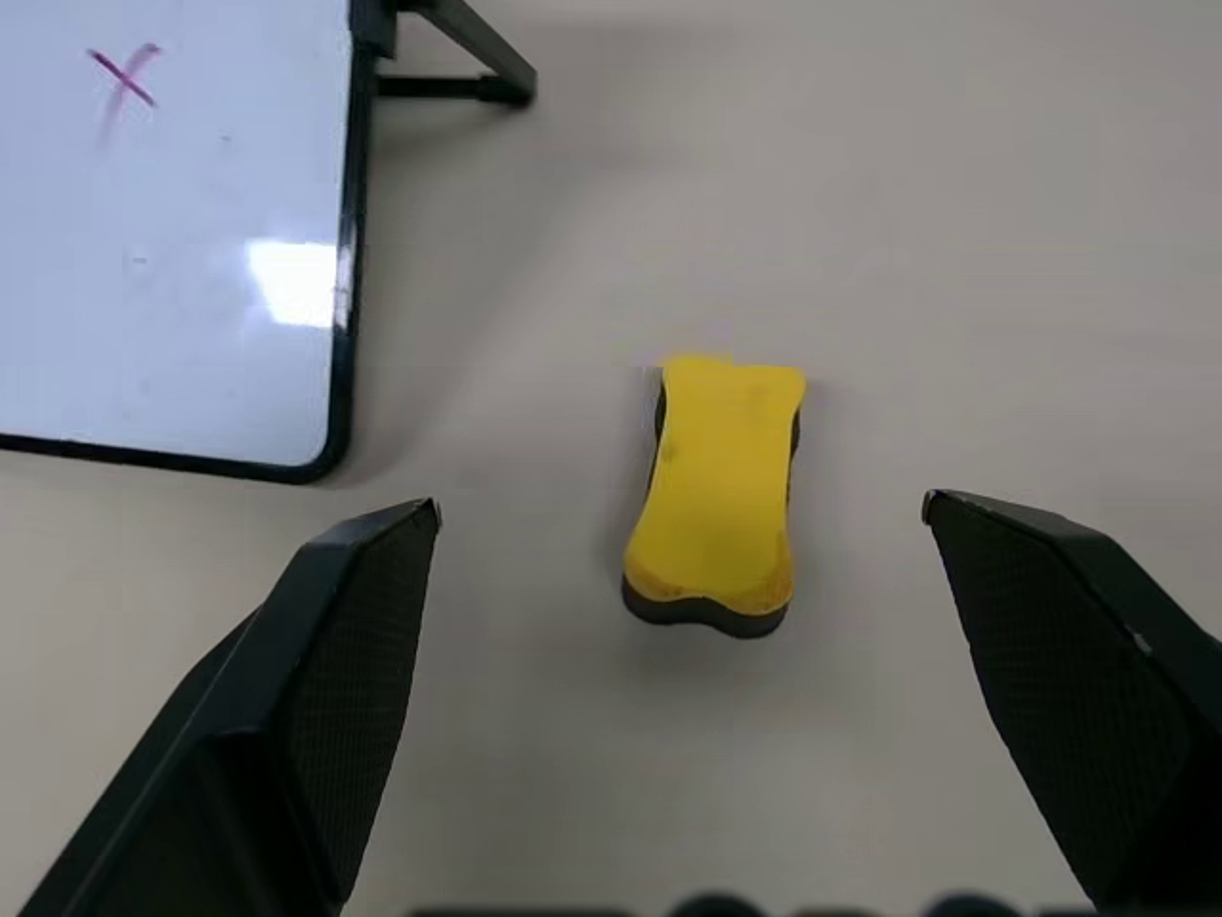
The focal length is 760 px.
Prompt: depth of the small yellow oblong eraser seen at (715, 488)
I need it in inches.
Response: It's about 7 inches away.

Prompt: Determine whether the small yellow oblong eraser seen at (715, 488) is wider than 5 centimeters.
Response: no

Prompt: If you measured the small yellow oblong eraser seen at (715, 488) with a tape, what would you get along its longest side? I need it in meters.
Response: Roughly 0.07 meters at its longest.

